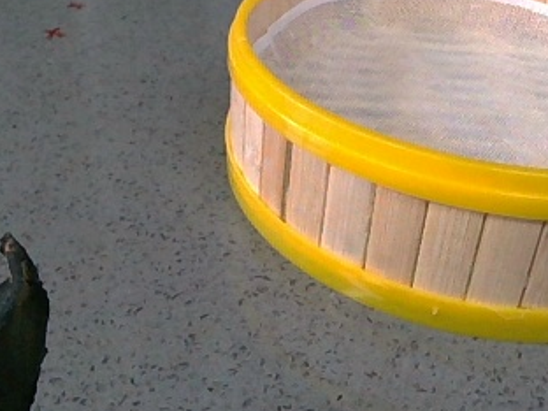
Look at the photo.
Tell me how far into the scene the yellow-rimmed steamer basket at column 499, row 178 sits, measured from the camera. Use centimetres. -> It's 21 centimetres away.
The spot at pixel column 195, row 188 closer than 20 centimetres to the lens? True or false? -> False
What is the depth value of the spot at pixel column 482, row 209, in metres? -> 0.21 metres or so.
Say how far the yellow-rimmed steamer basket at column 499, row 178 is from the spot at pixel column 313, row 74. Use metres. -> The distance is about 0.15 metres.
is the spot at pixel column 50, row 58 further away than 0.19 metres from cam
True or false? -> True
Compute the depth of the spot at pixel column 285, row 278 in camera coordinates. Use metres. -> Close to 0.26 metres.
